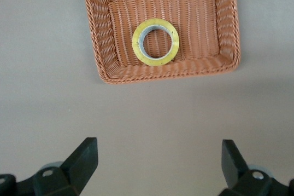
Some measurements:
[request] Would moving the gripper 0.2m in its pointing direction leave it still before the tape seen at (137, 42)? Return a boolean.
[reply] true
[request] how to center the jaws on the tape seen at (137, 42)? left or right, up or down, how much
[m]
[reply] 0.074m to the left and 0.098m up should do it.
